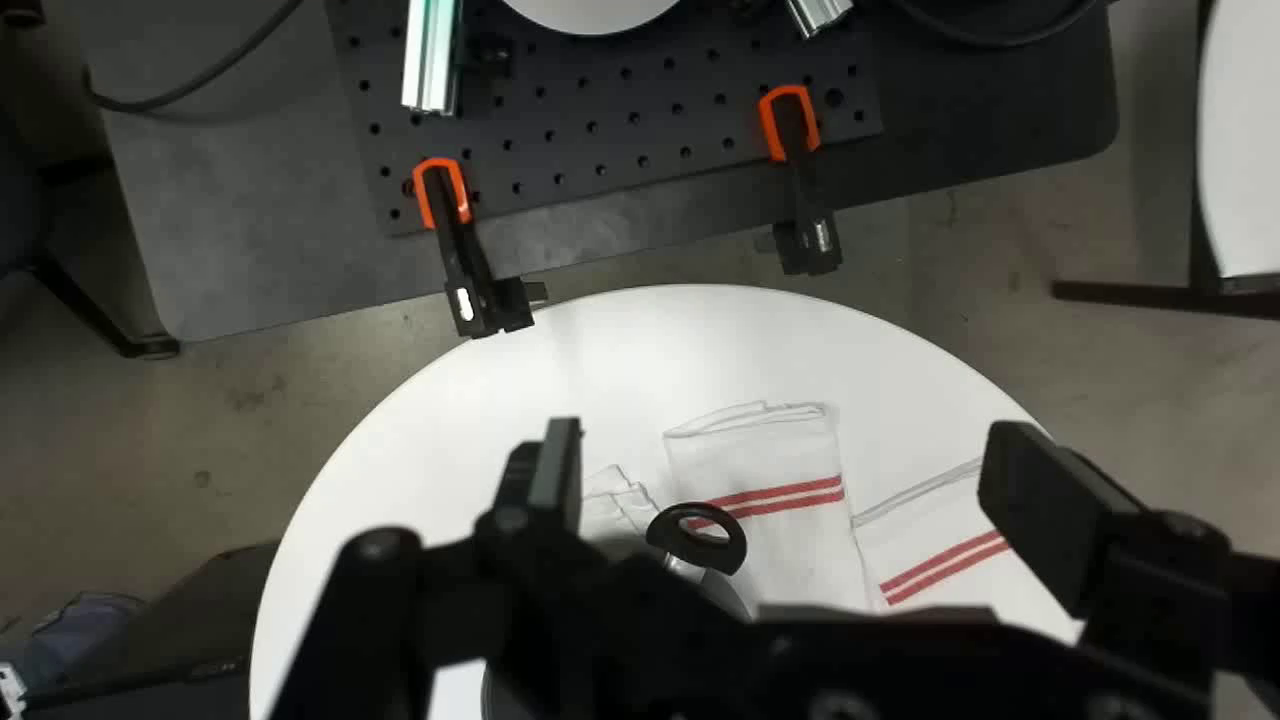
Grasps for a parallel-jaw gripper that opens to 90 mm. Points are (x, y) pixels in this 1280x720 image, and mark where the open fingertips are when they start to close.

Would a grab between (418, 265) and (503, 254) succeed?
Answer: Yes

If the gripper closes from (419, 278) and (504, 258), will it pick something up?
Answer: Yes

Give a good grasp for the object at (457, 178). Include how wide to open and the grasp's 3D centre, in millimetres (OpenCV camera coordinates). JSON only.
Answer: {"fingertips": [[432, 252], [482, 245]], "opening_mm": 35, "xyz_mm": [-129, -79, 511]}

